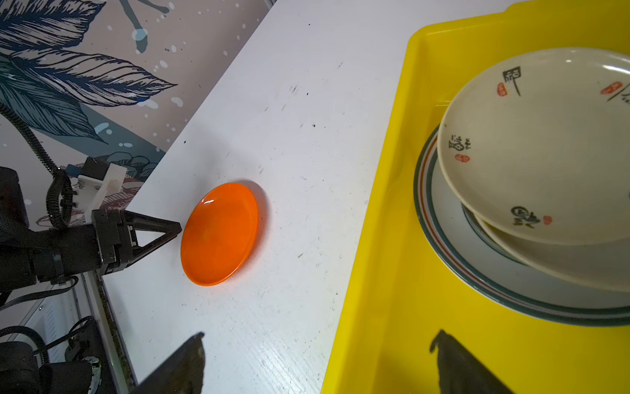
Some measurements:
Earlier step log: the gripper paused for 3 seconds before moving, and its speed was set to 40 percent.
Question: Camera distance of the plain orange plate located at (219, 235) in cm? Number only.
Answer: 40.9

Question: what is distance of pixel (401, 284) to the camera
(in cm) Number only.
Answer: 25.8

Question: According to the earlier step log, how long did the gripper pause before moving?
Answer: The gripper paused for 3 seconds.

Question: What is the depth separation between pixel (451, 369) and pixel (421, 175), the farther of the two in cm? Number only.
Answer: 16.4

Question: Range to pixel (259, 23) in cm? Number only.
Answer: 67.1

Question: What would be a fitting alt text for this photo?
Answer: A robot arm beside an orange plate on a white table, with more plates in a yellow bin.

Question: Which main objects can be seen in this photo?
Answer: Plates, yellow bin, white table, black robot arm

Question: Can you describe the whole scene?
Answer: A small orange plate lies on a scuffed white table, with a black robot arm and its gripper reaching in from the left. On the right, a yellow bin holds pale plates, including one with small decorations and one with a banded rim. A leaf-patterned surface shows in the upper left corner.

